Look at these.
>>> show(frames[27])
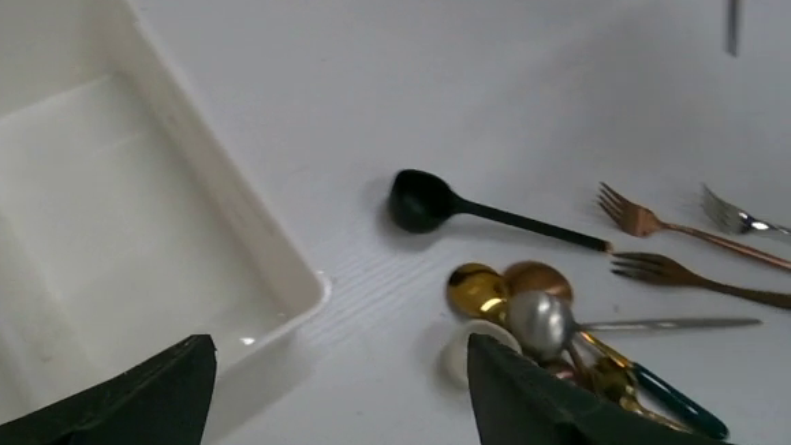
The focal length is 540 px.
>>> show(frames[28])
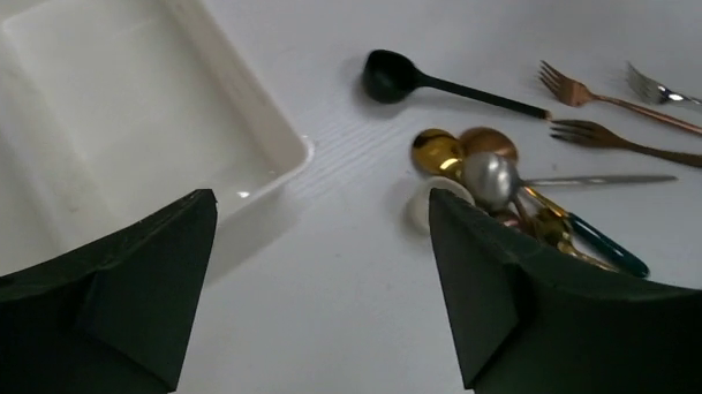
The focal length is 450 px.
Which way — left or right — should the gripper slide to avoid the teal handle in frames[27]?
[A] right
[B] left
B

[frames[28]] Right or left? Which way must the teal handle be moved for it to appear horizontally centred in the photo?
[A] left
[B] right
A

